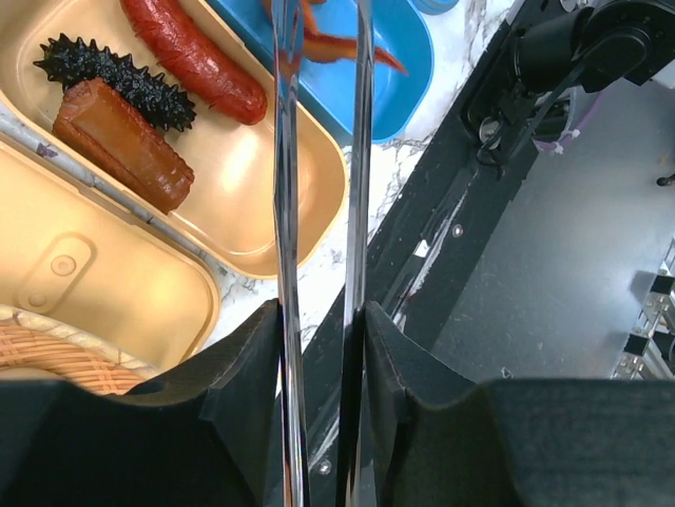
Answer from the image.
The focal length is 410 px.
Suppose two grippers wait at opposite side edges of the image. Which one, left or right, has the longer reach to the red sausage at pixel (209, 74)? right
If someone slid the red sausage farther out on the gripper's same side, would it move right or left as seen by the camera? left
